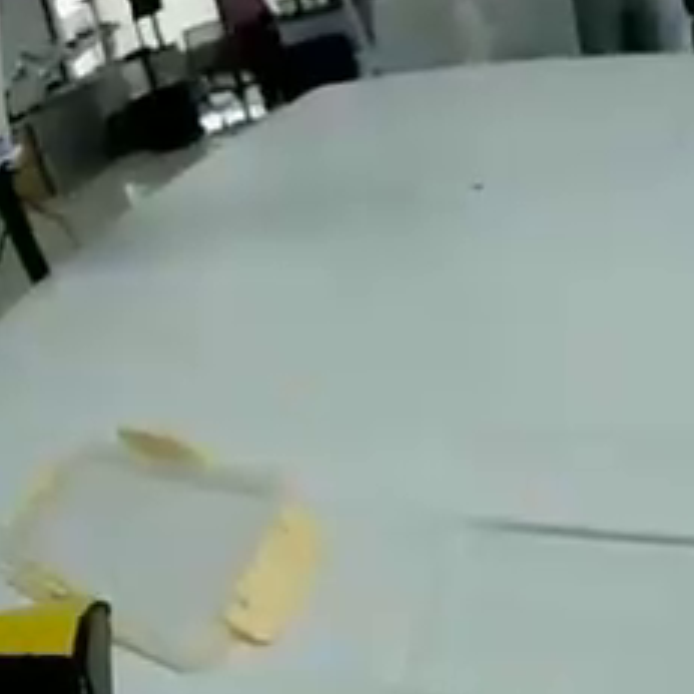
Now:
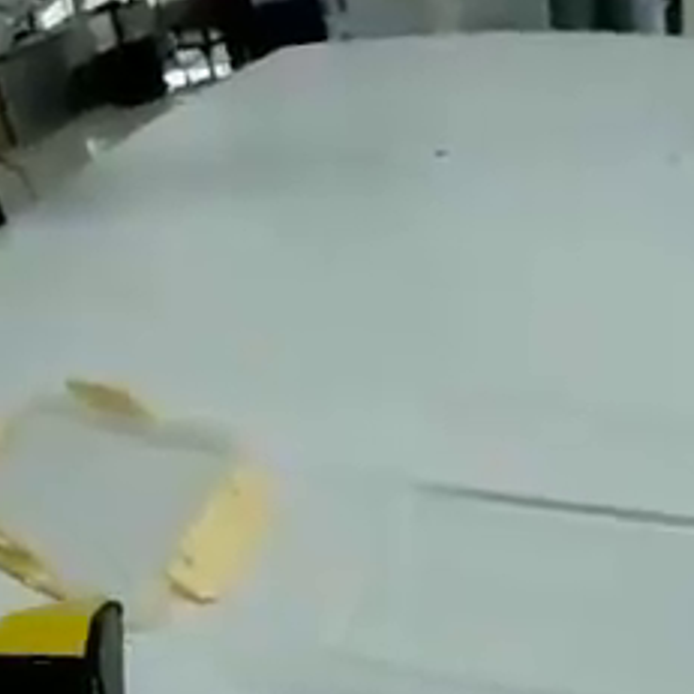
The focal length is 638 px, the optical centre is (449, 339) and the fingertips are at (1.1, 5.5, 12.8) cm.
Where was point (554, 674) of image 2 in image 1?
out of view
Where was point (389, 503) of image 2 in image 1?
[434, 539]
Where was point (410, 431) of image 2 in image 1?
[454, 466]
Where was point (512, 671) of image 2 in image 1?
out of view
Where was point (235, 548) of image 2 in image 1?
[286, 589]
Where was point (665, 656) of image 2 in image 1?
out of view
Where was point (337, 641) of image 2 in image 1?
[387, 678]
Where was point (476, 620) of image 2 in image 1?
[521, 652]
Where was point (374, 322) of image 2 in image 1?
[416, 360]
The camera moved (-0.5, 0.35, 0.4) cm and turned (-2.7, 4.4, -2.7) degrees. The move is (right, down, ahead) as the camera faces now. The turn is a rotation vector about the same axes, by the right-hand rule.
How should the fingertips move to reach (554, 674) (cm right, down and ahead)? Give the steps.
Match in image 1: out of view, so can't triangulate
Depth by eye ≈ 19.7 cm
Right of the camera ≈ 3.6 cm
Down from the camera ≈ 11.6 cm
From the fingertips = (right, down, depth) − fingertips = (3.6, 11.6, 19.7) − (1.1, 5.5, 12.8) = (2.5, 6.1, 6.9) cm
Between the fingers? no
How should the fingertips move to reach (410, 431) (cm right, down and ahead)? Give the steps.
Match in image 1: (454, 466)
Lens distortion: small
With the camera's turn undone = (454, 466) rotated by (2.7, -4.4, 2.7) degrees = (400, 434)
Disparity in x = 400 − 410 = -10 px
Pixels from centre = 400 − 449 = -49 px
Depth = (focal length × move right − pixels from centre × move ahead) / disparity = (638 × (-0.5) − (-49) × 0.4) / (-10) = (-319 − (-19.6)) / (-10) = -299.4 / (-10) = 29.9 cm
Right of the camera = (x − centre x) × depth / focal length = (410 − 449) × 29.9 / 638 = -1.8 cm
Down from the camera = (y − centre y) × depth / focal length = (431 − 339) × 29.9 / 638 = 4.3 cm
From the fingertips = (right, down, depth) − fingertips = (-1.8, 4.3, 29.9) − (1.1, 5.5, 12.8) = (-2.9, -1.2, 17.1) cm
Between the fingers? no
